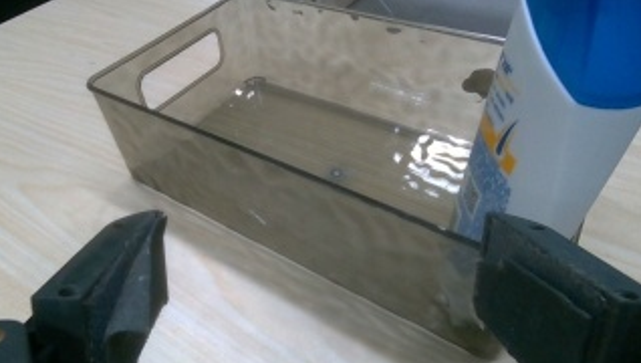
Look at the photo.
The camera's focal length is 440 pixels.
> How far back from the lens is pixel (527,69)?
0.136m.
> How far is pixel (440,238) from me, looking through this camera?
0.168m.
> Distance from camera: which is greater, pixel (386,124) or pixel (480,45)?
Pixel (386,124).
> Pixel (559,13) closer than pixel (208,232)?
Yes.
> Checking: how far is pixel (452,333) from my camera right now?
0.208m.
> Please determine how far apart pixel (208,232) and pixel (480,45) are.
0.203m.
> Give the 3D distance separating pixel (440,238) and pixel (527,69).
0.065m.
